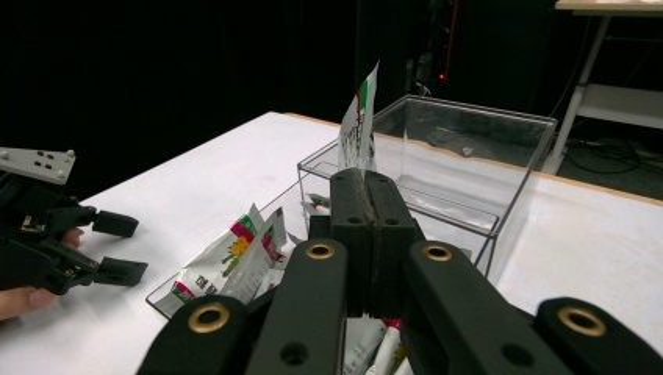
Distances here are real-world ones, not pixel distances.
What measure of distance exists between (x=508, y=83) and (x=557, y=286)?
142.0 cm

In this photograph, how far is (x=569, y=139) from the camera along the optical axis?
6.099 feet

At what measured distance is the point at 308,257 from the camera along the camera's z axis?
70 millimetres

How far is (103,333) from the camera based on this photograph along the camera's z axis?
28.1 centimetres

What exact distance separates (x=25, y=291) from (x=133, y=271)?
0.08 m

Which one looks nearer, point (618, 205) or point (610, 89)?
point (618, 205)

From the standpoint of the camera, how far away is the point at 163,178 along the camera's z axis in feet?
1.61

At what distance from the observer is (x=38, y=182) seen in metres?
0.27

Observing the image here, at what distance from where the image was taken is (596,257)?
0.31 metres

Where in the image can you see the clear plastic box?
[501,200]

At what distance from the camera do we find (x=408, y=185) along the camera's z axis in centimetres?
43.3

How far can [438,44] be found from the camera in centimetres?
188.1

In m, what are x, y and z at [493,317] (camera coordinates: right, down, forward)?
(0.026, 0.021, 0.054)

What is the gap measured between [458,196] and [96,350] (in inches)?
15.17

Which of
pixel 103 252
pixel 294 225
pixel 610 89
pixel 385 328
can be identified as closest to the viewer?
pixel 385 328

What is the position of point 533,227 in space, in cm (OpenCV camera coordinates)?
(21.2, 4.2, 35.3)

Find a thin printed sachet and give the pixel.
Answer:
(358, 124)

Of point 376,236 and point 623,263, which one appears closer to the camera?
point 376,236

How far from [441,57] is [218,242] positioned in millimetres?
2006
